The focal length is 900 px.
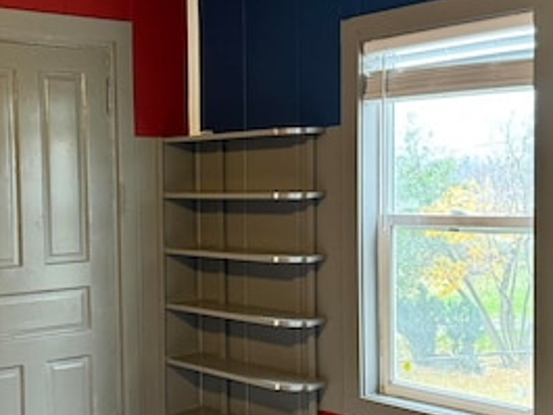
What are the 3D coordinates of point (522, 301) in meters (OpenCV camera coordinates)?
(0.82, 0.32, 3.18)

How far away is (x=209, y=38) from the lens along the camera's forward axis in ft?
13.8

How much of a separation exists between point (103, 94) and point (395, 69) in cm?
130

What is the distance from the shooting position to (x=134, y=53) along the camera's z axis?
4072mm

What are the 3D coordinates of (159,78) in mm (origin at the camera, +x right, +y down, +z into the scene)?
(-545, -598, 4168)

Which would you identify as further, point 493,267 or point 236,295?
point 236,295

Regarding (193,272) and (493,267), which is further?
(193,272)

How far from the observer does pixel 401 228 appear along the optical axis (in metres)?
3.50

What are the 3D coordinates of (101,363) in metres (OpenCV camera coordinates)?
(-0.78, 0.70, 3.95)

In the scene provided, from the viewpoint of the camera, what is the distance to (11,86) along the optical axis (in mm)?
3633

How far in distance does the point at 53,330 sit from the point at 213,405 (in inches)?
35.4

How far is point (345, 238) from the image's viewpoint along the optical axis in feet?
11.8

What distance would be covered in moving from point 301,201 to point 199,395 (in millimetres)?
1154

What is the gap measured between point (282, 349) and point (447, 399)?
2.53 feet

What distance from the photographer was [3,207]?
361cm

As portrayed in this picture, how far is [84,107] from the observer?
12.7 feet

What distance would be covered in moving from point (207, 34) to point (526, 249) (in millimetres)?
1826

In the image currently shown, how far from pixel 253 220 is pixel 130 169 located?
60 centimetres

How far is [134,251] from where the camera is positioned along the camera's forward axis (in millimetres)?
4067

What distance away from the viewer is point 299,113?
378cm

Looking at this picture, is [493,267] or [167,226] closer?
[493,267]
